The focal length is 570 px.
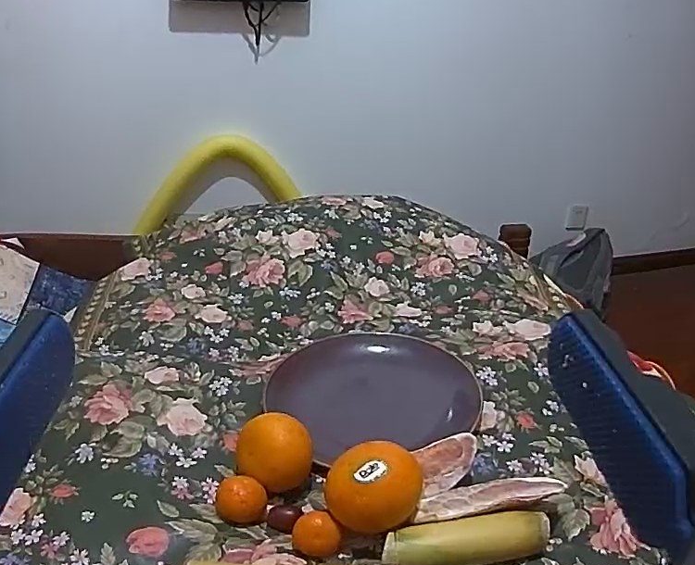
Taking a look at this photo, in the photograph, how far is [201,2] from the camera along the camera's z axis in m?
1.456

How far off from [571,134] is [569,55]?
28.4cm

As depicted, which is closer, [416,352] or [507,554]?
[507,554]

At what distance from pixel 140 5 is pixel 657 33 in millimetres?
1812

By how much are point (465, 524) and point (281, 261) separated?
21.76 inches

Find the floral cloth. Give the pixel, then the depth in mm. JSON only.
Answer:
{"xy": [310, 275], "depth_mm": 820}

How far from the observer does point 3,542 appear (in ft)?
1.079

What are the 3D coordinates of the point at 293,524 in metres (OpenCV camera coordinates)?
(-0.036, 0.178, 0.386)

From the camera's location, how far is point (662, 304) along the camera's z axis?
197.1 cm

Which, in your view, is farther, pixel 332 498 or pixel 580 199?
pixel 580 199

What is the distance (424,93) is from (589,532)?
1.542m

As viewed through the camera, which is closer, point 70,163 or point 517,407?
point 517,407

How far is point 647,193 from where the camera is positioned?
2.050 meters

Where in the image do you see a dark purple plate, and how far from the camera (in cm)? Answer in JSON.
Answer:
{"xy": [373, 387], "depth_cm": 55.0}

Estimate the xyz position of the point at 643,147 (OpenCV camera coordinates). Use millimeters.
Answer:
(1154, -462, 1950)

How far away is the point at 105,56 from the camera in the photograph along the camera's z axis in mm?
1471

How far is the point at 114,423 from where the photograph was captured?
455 millimetres

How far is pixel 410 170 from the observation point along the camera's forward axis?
1809mm

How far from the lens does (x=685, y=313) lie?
75.40 inches
